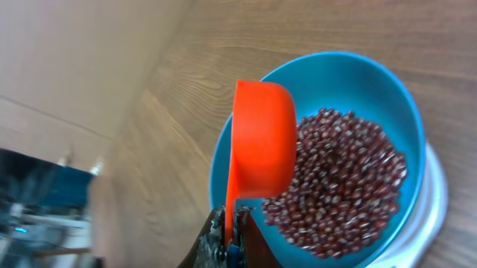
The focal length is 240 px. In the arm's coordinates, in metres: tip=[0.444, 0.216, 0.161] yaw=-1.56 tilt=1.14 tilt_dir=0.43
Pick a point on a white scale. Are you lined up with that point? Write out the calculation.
White scale: at (401, 255)
Going straight down, the gripper lands at: (347, 249)
Gap right in the picture ~ 0.028 m
Gap up in the picture ~ -0.004 m
Picture right, in the arm's axes = (cos(yaw), sin(yaw)) = (cos(-1.56), sin(-1.56)) = (0.011, -1.000)
Picture up, in the arm's axes = (-sin(yaw), cos(yaw)) = (1.000, 0.011)
Move = gap right * picture right + gap up * picture up = 0.028 * (0.011, -1.000) + (-0.004) * (1.000, 0.011) = (-0.004, -0.028) m
Goal = tip + move = (0.444, 0.216) + (-0.004, -0.028) = (0.440, 0.188) m
Length of the move = sqrt((-0.004)**2 + (-0.028)**2) = 0.028 m
Lined up (within 0.02 m)? 0.028 >= 0.02, so no
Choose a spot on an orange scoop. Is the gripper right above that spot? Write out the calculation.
Orange scoop: at (264, 121)
Going straight down, the gripper lands at: (347, 249)
Gap right in the picture ~ 0.018 m (measured in the arm's xy plane; from this camera angle, the point appears left of the landing spot)
Gap up in the picture ~ 0.038 m
Picture right, in the arm's axes = (cos(yaw), sin(yaw)) = (cos(-1.56), sin(-1.56)) = (0.011, -1.000)
Picture up, in the arm's axes = (-sin(yaw), cos(yaw)) = (1.000, 0.011)
Move = gap right * picture right + gap up * picture up = 0.018 * (0.011, -1.000) + 0.038 * (1.000, 0.011) = (0.038, -0.018) m
Goal = tip + move = (0.444, 0.216) + (0.038, -0.018) = (0.482, 0.198) m
Length of the move = sqrt(0.038**2 + (-0.018)**2) = 0.042 m
Lined up (within 0.02 m)? 0.042 >= 0.02, so no
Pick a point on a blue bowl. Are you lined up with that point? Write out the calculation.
Blue bowl: at (338, 80)
Going straight down, the gripper lands at: (347, 249)
Gap right in the picture ~ 0.031 m (measured in the arm's xy plane; from this camera angle, the point appears left of the landing spot)
Gap up in the picture ~ 0.121 m
Picture right, in the arm's axes = (cos(yaw), sin(yaw)) = (cos(-1.56), sin(-1.56)) = (0.011, -1.000)
Picture up, in the arm's axes = (-sin(yaw), cos(yaw)) = (1.000, 0.011)
Move = gap right * picture right + gap up * picture up = 0.031 * (0.011, -1.000) + 0.121 * (1.000, 0.011) = (0.121, -0.030) m
Goal = tip + move = (0.444, 0.216) + (0.121, -0.030) = (0.565, 0.186) m
Length of the move = sqrt(0.121**2 + (-0.030)**2) = 0.125 m
Lined up (within 0.02 m)? 0.125 >= 0.02, so no
